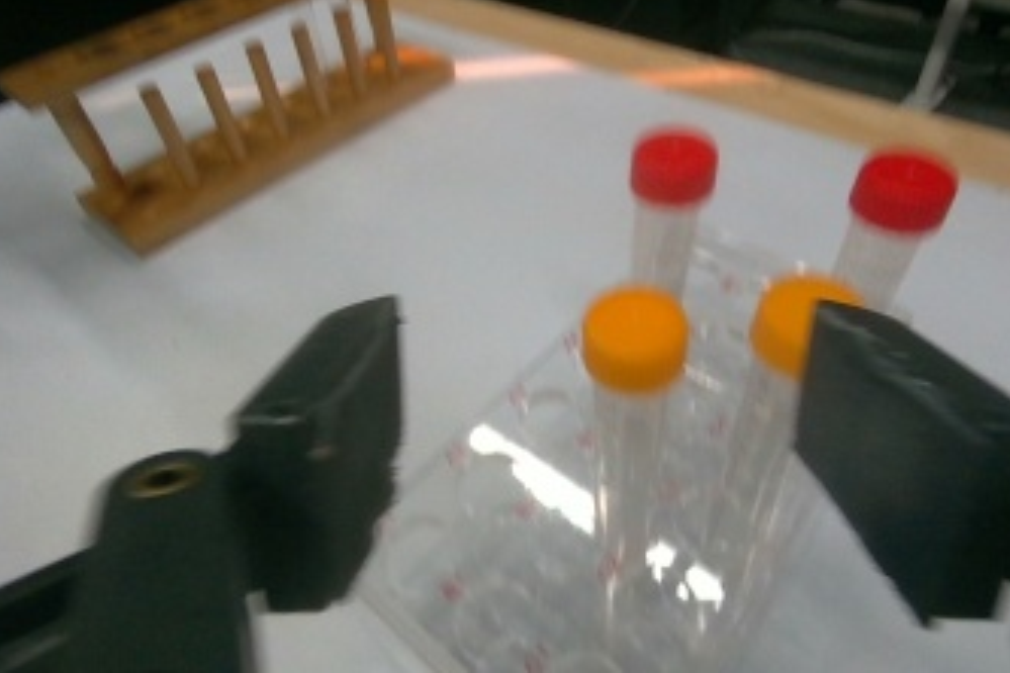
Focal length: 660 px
estimated width of the orange cap @ (632,325): 0.020 meters
3D distance between the orange cap @ (632,325) and the wooden rack @ (156,198): 0.331 meters
the orange cap @ (632,325) or the wooden rack in front: the orange cap
